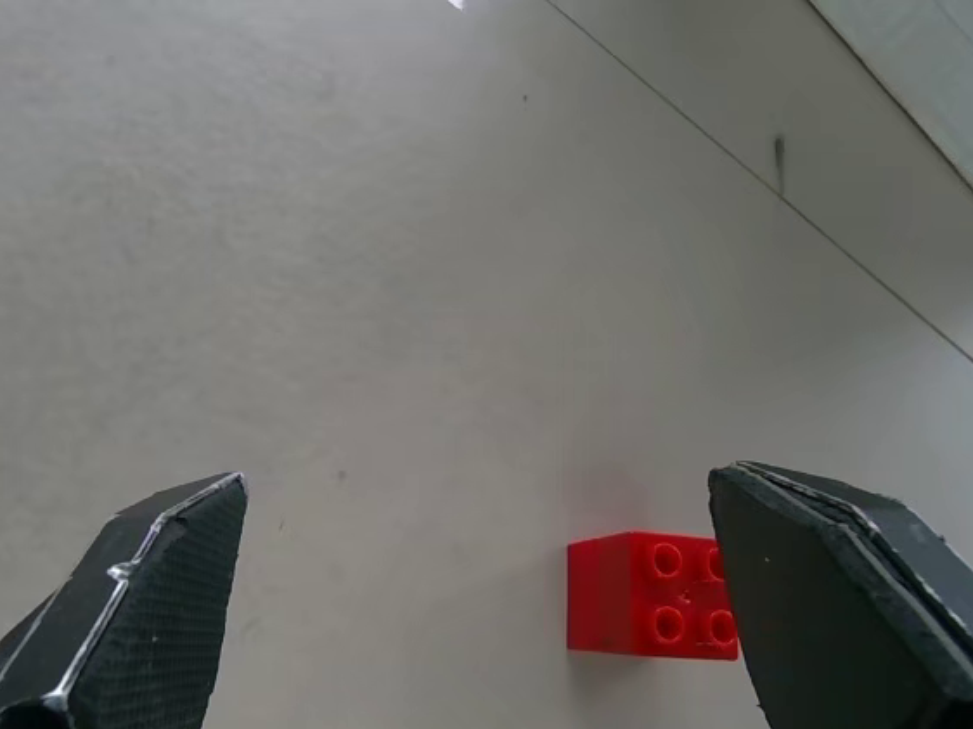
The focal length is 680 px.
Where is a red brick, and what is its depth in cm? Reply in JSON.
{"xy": [653, 594], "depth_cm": 17.2}
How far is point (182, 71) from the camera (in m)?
0.200
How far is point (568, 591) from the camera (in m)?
0.196
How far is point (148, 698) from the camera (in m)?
0.068
